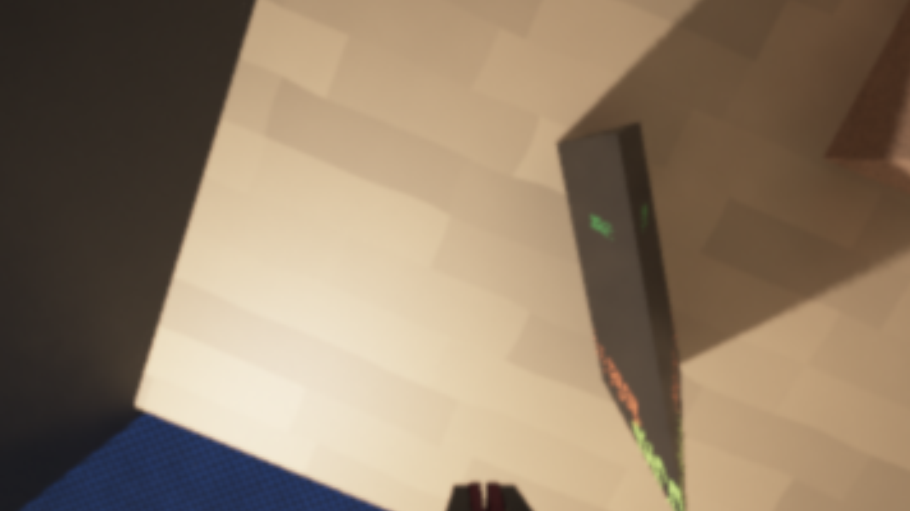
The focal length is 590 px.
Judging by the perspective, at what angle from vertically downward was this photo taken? 10 degrees
